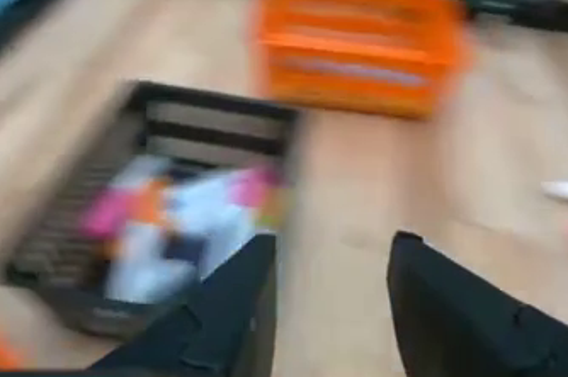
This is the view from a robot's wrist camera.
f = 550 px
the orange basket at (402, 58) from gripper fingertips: 291 millimetres.
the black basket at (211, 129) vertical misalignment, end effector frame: Down by 39 millimetres.
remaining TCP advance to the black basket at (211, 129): 228 millimetres.
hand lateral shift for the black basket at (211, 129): Left by 56 millimetres.
